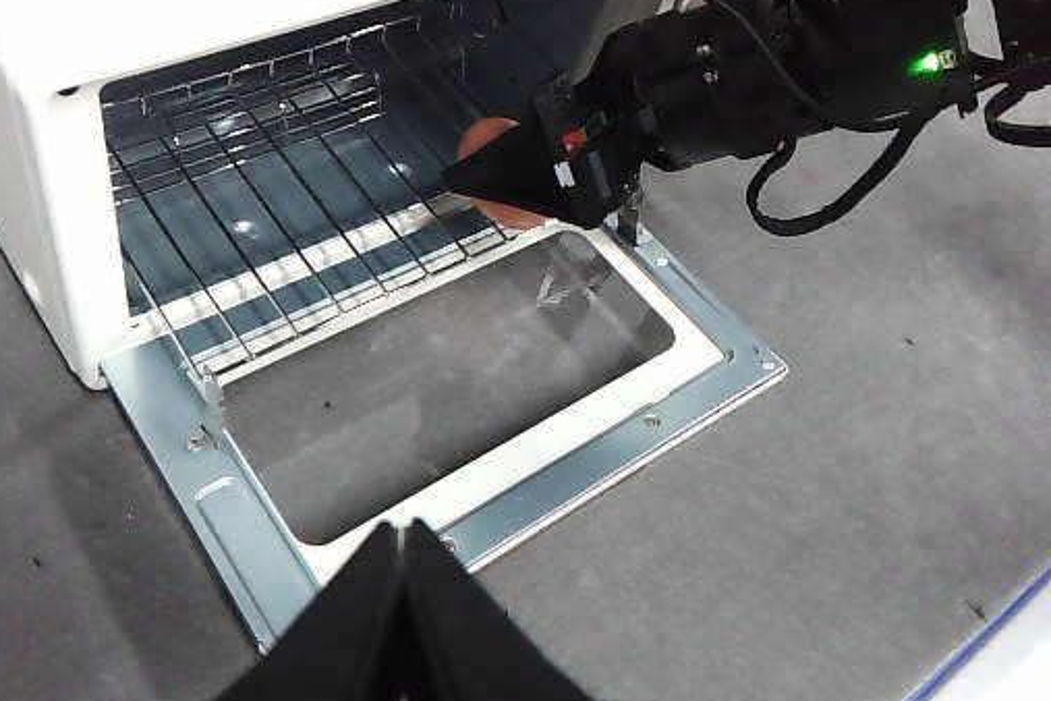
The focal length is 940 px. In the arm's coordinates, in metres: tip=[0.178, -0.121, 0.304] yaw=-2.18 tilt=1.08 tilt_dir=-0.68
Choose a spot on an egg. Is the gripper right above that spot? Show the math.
Egg: at (486, 129)
Going straight down, the gripper lands: below the image
Error right in the image ≈ 0.062 m
Error up in the image ≈ 0.319 m
Image right, in the arm's axes = (cos(yaw), sin(yaw)) = (cos(-2.18), sin(-2.18)) = (-0.572, -0.820)
Image up, in the arm's axes = (-sin(yaw), cos(yaw)) = (0.820, -0.572)
Move = error right × image right + error up × image up = 0.062 × (-0.572, -0.820) + 0.319 × (0.820, -0.572) = (0.226, -0.233) m
Target = tip + move = (0.178, -0.121) + (0.226, -0.233) = (0.404, -0.354) m
Distance to move = √(0.226² + (-0.233)²) = 0.325 m
Lined up (within 0.02 m)? 0.325 ≥ 0.02, so no
